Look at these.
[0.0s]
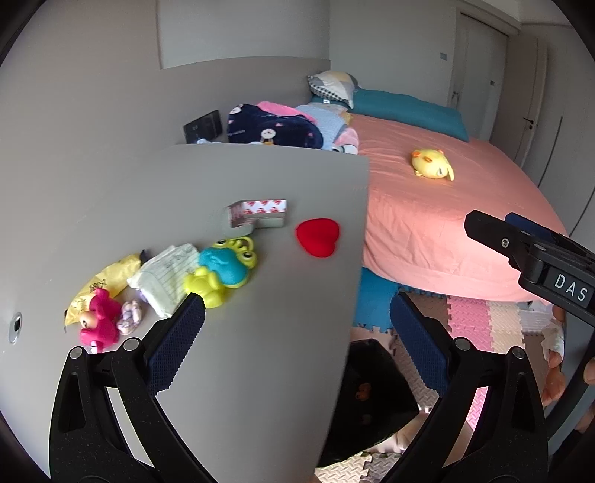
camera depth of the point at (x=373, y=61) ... 204.1 cm
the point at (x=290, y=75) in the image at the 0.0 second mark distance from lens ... 116.4 cm
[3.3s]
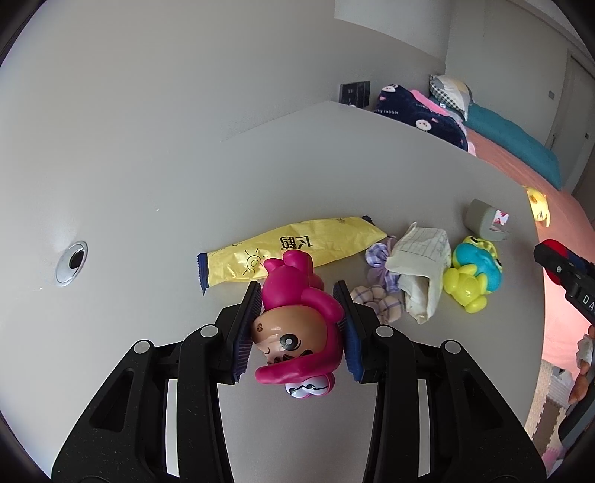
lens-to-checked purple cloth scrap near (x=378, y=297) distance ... 14.5 cm
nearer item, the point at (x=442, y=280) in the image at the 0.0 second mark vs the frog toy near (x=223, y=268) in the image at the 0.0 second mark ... the frog toy near (x=223, y=268) in the image at the 0.0 second mark
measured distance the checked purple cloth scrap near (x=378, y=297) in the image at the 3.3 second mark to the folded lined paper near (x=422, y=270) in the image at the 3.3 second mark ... 3.5 cm
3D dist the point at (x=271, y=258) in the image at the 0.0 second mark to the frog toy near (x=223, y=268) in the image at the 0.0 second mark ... 5.9 cm
